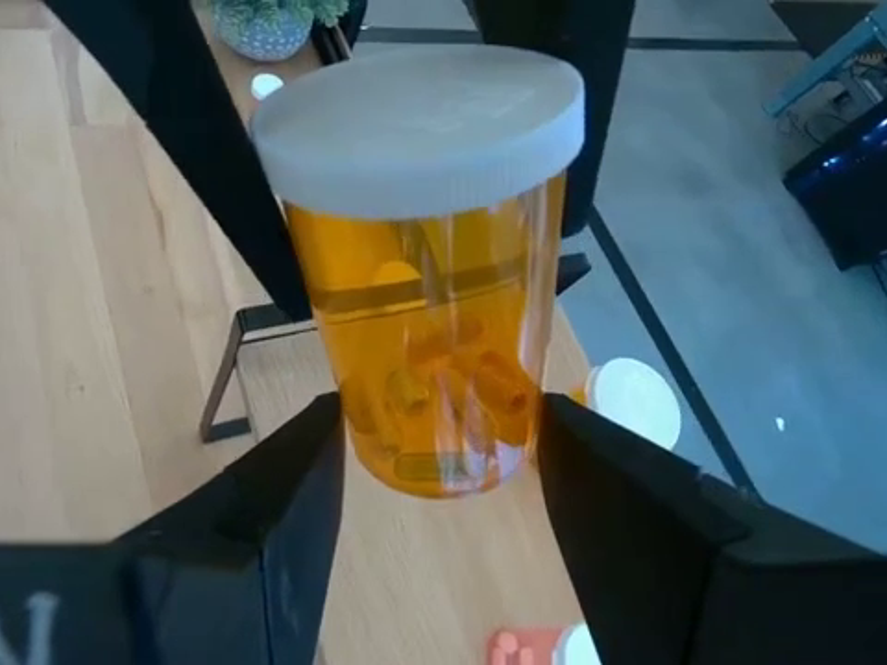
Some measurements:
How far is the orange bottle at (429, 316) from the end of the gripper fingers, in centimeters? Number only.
3.3

